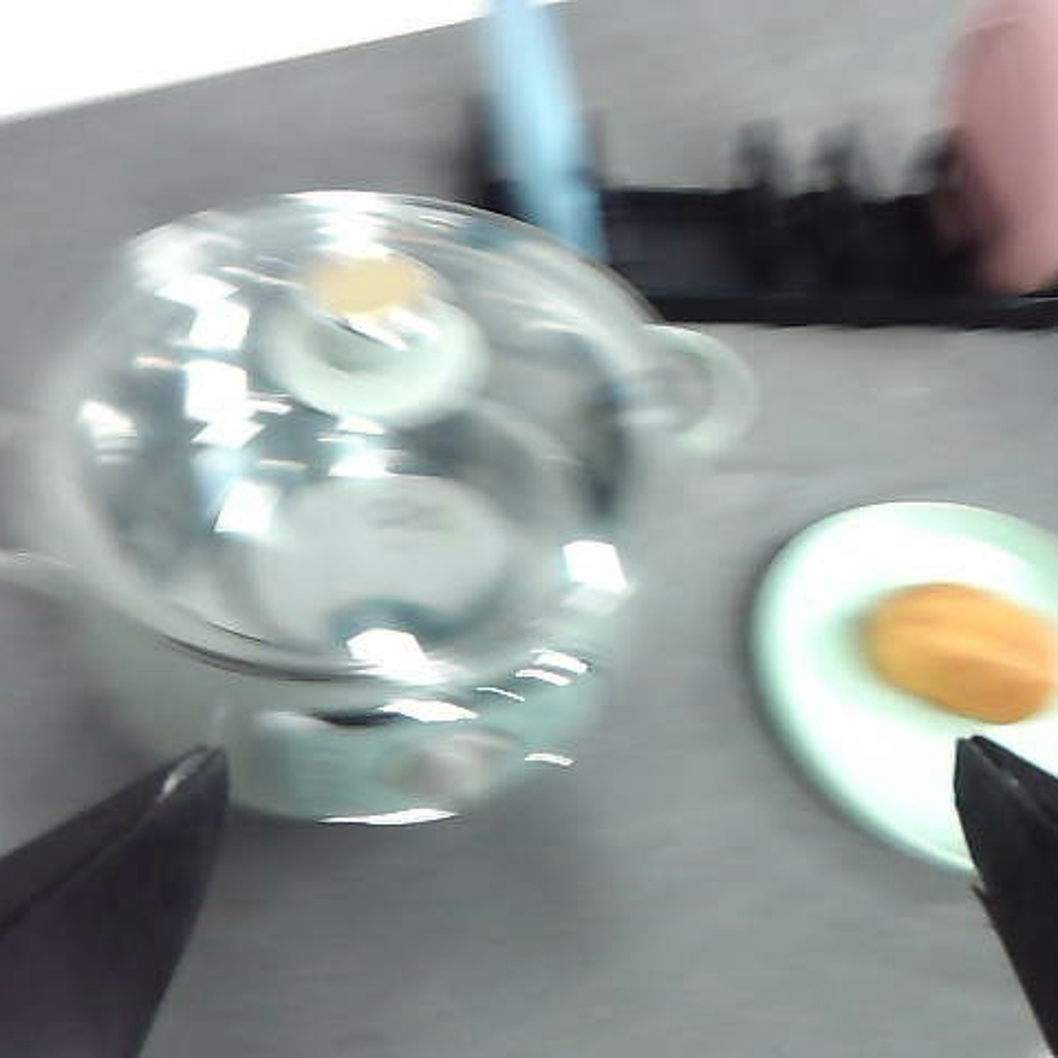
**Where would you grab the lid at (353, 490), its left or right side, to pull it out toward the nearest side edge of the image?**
left

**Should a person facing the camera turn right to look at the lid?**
yes

